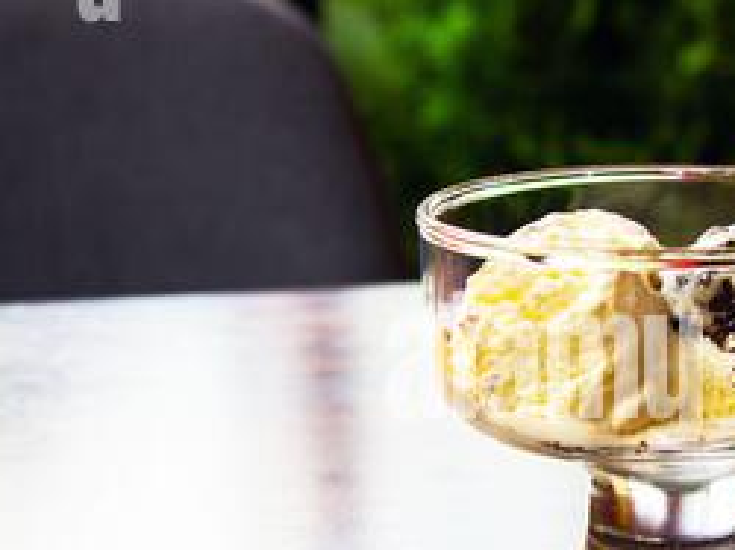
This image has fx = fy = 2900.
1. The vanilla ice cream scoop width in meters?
Around 0.043 meters
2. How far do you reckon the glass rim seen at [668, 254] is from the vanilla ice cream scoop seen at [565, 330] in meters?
Around 0.025 meters
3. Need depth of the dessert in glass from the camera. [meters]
Around 0.550 meters
